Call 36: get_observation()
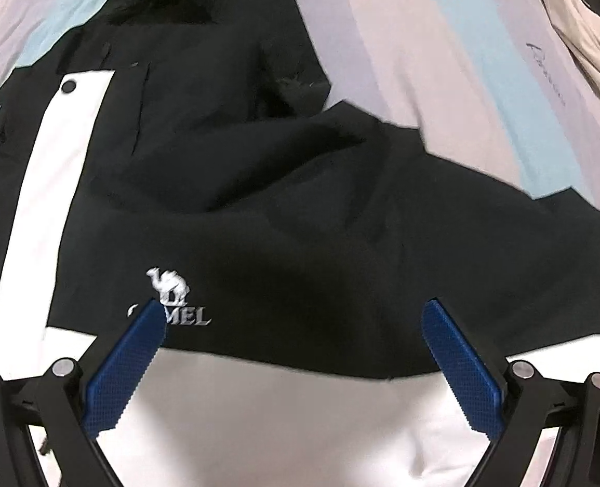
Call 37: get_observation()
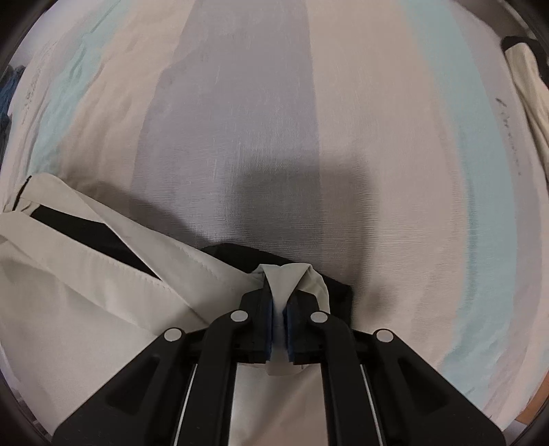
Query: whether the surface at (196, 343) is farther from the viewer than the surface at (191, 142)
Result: No
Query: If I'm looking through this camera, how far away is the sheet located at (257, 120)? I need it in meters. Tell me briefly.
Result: Maybe 0.156 m.
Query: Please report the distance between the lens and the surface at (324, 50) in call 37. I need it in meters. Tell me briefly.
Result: Maybe 0.161 m.
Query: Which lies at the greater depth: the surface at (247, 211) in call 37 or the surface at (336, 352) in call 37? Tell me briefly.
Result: My answer is the surface at (247, 211) in call 37.
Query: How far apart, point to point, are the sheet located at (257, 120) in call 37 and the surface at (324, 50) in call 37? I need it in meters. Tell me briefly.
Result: I'd say 0.115 m.
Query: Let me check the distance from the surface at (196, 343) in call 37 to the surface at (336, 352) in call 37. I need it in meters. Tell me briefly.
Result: Close to 0.052 m.
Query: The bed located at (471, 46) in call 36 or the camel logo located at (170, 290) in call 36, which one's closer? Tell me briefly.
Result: I'd say the camel logo.
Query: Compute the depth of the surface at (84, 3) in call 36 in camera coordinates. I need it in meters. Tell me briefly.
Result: Approximately 0.263 m.
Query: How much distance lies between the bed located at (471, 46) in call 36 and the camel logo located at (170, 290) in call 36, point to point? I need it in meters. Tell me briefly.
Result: approx 0.421 m
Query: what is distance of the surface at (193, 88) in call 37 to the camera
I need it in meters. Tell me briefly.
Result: Looks like 0.160 m.
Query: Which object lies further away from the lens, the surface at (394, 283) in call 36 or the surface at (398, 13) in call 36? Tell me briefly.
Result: That's the surface at (398, 13) in call 36.
